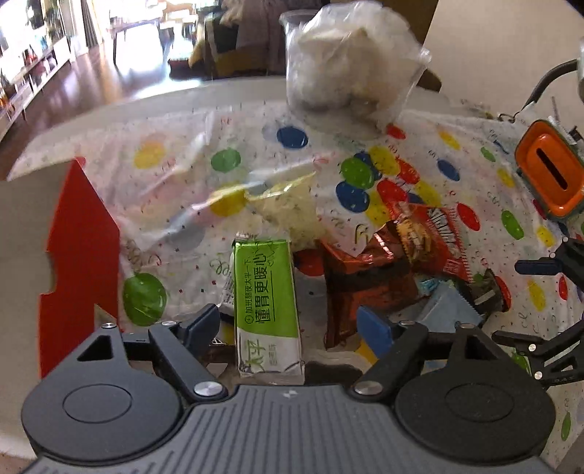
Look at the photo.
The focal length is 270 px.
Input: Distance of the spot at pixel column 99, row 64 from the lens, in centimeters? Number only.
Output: 224.3
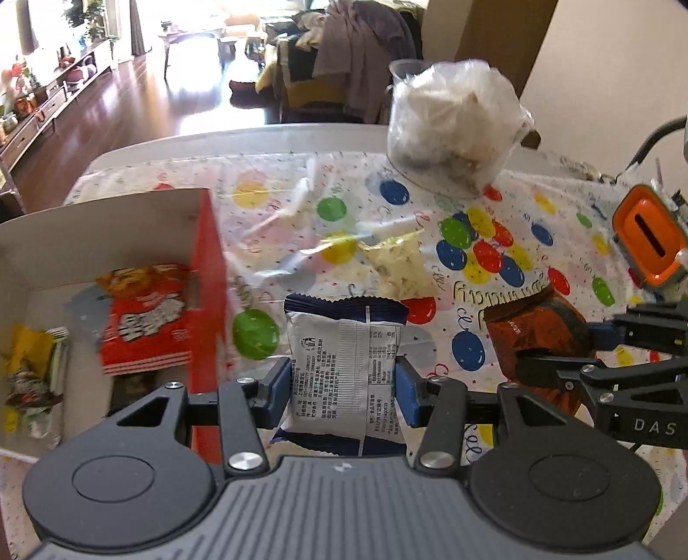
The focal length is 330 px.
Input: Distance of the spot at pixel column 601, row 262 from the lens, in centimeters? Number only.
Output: 44.4
